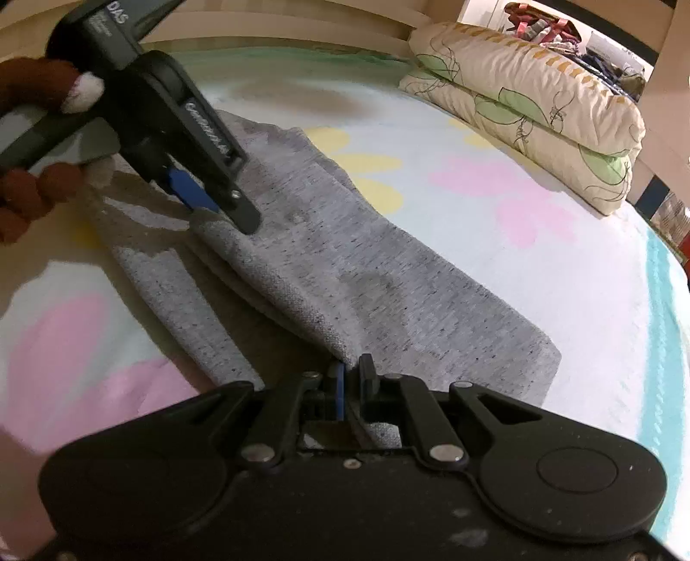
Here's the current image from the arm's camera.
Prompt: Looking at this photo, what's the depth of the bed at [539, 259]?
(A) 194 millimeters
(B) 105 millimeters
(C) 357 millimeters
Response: C

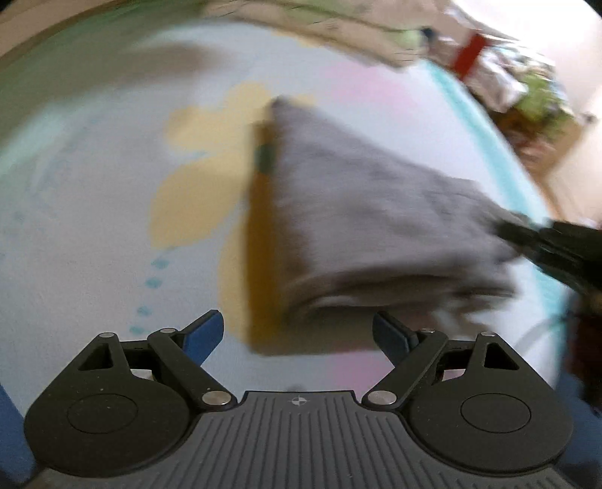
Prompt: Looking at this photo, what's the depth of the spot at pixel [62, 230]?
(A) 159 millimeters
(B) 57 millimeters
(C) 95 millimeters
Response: A

